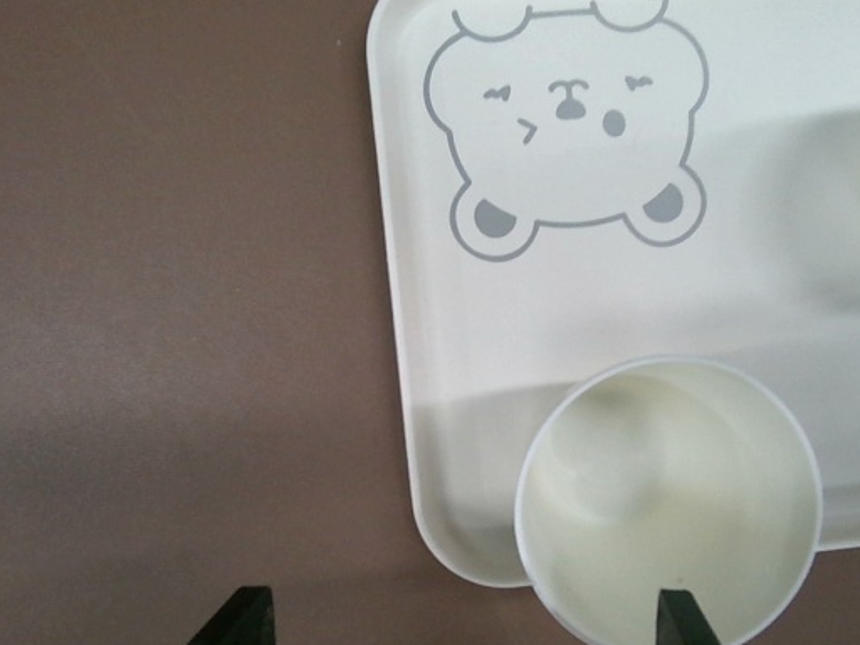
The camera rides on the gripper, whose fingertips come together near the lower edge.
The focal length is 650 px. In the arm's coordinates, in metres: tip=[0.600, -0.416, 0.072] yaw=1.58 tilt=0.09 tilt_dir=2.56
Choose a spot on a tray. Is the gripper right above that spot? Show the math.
Tray: pixel (622, 153)
Where the gripper would land: (468, 548)
Error right in the image: about 0.059 m
Error up in the image: about 0.142 m
Image right, in the arm's axes = (cos(yaw), sin(yaw)) = (cos(1.58), sin(1.58)) = (-0.009, 1.000)
Image up, in the arm's axes = (-sin(yaw), cos(yaw)) = (-1.000, -0.009)
Move = error right * image right + error up * image up = 0.059 * (-0.009, 1.000) + 0.142 * (-1.000, -0.009) = (-0.143, 0.058) m
Goal = tip + move = (0.600, -0.416) + (-0.143, 0.058) = (0.457, -0.358) m
Length of the move = sqrt((-0.143)^2 + 0.058^2) = 0.154 m
Lined up (within 0.02 m)? 0.154 >= 0.02, so no
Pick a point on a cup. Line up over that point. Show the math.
Cup: pixel (671, 476)
Where the gripper would land: (468, 548)
Error right in the image: about 0.075 m
Error up in the image: about 0.023 m
Image right, in the arm's axes = (cos(yaw), sin(yaw)) = (cos(1.58), sin(1.58)) = (-0.009, 1.000)
Image up, in the arm's axes = (-sin(yaw), cos(yaw)) = (-1.000, -0.009)
Move = error right * image right + error up * image up = 0.075 * (-0.009, 1.000) + 0.023 * (-1.000, -0.009) = (-0.024, 0.075) m
Goal = tip + move = (0.600, -0.416) + (-0.024, 0.075) = (0.576, -0.341) m
Length of the move = sqrt((-0.024)^2 + 0.075^2) = 0.079 m
Lined up already (within 0.02 m)? 0.079 >= 0.02, so no
